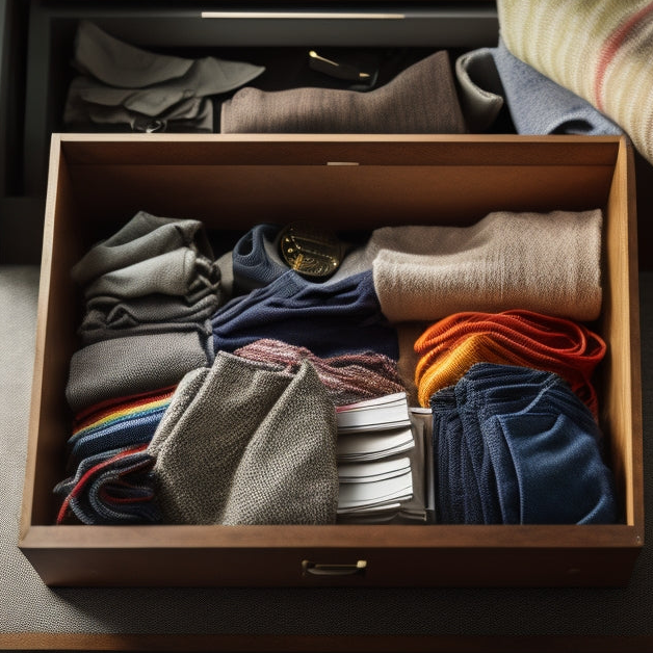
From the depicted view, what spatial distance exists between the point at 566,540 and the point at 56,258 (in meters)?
0.69

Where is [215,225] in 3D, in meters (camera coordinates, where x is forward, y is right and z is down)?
(1.55, -0.15, -0.14)

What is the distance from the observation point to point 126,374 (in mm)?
1330

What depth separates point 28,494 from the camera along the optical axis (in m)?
1.21

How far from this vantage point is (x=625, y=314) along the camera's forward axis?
131 cm

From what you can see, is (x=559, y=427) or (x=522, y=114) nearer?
(x=559, y=427)

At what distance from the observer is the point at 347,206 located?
150 centimetres

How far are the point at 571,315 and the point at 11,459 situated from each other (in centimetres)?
74

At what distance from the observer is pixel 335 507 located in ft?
4.03

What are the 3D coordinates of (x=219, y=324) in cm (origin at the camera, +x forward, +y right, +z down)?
(140, -13, 0)

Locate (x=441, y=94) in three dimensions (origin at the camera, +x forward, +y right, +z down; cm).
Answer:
(156, 16, -33)

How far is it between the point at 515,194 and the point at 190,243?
433mm

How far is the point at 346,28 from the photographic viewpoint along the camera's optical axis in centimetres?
166

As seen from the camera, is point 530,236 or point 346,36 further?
point 346,36

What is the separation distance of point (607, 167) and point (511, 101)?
205 millimetres

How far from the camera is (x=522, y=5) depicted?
147 cm

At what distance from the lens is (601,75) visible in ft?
4.54

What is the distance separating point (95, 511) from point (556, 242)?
2.13 feet

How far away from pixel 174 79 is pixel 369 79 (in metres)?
0.29

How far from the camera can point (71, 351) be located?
1.41m
